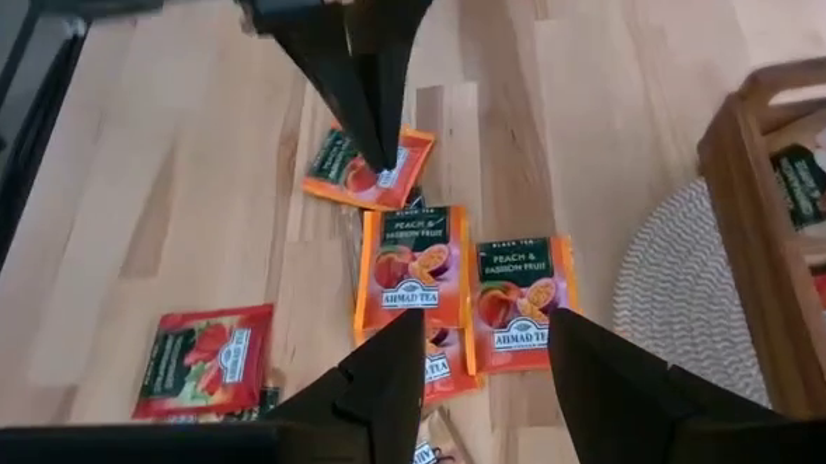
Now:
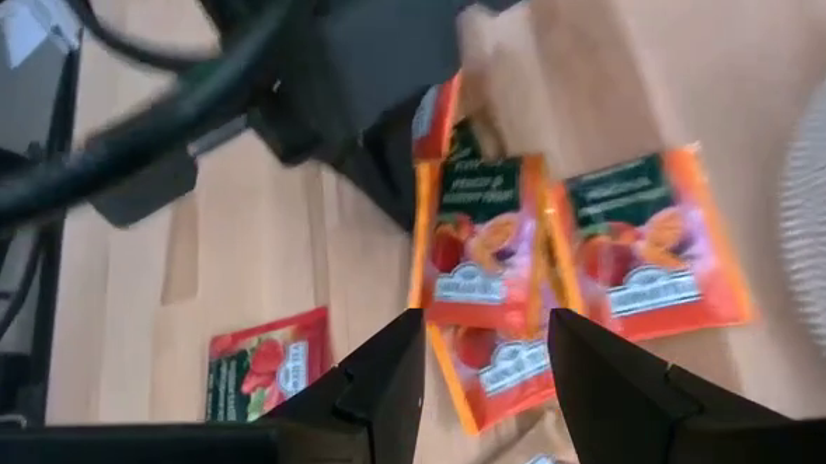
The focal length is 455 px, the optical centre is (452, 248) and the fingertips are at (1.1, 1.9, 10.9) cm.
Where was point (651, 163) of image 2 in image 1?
[538, 244]
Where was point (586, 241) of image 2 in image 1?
[484, 292]
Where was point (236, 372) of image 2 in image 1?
[181, 346]
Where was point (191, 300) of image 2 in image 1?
[150, 278]
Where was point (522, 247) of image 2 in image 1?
[452, 268]
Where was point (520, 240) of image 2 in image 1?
[450, 263]
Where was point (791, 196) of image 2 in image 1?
[624, 281]
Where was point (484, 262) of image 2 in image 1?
[423, 278]
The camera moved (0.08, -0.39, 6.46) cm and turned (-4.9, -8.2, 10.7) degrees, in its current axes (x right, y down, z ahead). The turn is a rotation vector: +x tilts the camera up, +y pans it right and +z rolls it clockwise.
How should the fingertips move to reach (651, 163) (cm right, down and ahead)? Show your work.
Match in image 1: (538, 244)
Lens distortion: small
Corrected for the turn = (538, 244) rotated by (4.9, 8.2, -10.7) degrees = (602, 181)
Parallax in x = 602 − 651 = -49 px
Pixels from centre = 602 − 452 = 150 px
Depth = (focal length × move right − pixels from centre × move ahead) ÷ parallax = (455 × 0.08 − 150 × 6.46) ÷ (-49) = (36.4 − 969) ÷ (-49) = -932.6 ÷ (-49) = 19.0 cm
Right of the camera = (x − centre x) × depth ÷ focal length = (651 − 452) × 19.0 ÷ 455 = 8.3 cm
Down from the camera = (y − centre y) × depth ÷ focal length = (163 − 248) × 19.0 ÷ 455 = -3.5 cm
Offset = (right, down, depth) − fingertips = (8.3, -3.5, 19.0) − (1.1, 1.9, 10.9) = (7.2, -5.4, 8.1) cm
Between the fingers? no
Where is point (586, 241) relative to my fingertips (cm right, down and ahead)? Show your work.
Match in image 1: (484, 292)
Lens distortion: small
Corrected for the turn = (484, 292) rotated by (4.9, 8.2, -10.7) degrees = (554, 241)
Parallax in x = 554 − 586 = -32 px
Pixels from centre = 554 − 452 = 102 px
Depth = (focal length × move right − pixels from centre × move ahead) ÷ parallax = (455 × 0.08 − 102 × 6.46) ÷ (-32) = (36.4 − 658.92) ÷ (-32) = -622.52 ÷ (-32) = 19.5 cm
Right of the camera = (x − centre x) × depth ÷ focal length = (586 − 452) × 19.5 ÷ 455 = 5.7 cm
Down from the camera = (y − centre y) × depth ÷ focal length = (241 − 248) × 19.5 ÷ 455 = -0.3 cm
Offset = (right, down, depth) − fingertips = (5.7, -0.3, 19.5) − (1.1, 1.9, 10.9) = (4.6, -2.2, 8.6) cm
Between the fingers? no
